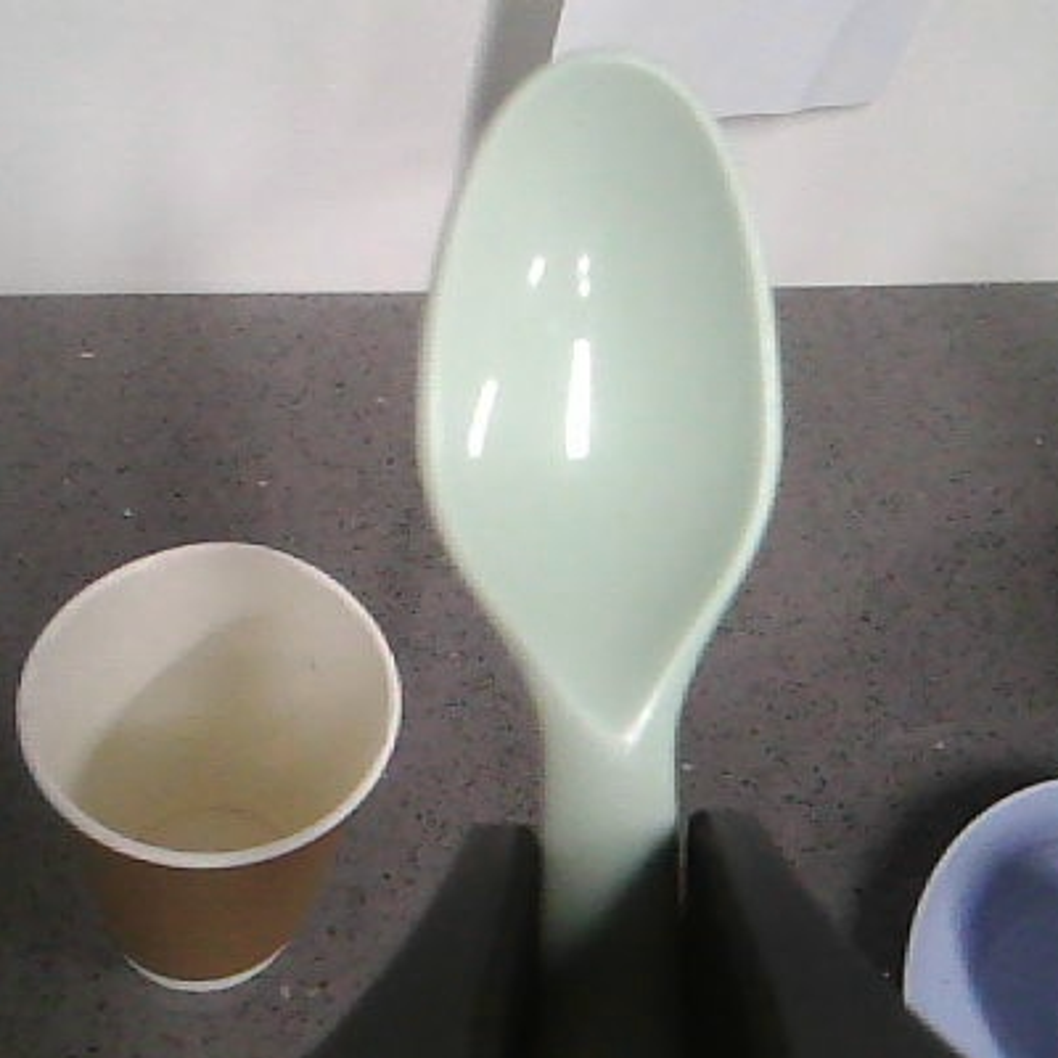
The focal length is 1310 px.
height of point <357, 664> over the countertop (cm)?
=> 11.6 cm.
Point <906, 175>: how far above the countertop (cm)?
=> 7.0 cm.
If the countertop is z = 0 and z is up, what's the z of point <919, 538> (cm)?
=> 0.0 cm.
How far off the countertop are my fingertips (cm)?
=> 30.3 cm.
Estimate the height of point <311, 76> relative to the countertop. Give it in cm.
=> 10.7 cm.
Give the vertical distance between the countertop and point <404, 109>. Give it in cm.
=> 9.5 cm.
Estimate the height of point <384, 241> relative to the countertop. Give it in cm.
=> 2.7 cm.
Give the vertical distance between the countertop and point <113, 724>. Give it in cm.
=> 8.0 cm.
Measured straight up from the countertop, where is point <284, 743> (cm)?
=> 6.6 cm.
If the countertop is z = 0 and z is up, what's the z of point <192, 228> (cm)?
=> 3.3 cm.
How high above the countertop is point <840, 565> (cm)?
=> 0.0 cm.
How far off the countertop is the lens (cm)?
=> 41.4 cm.
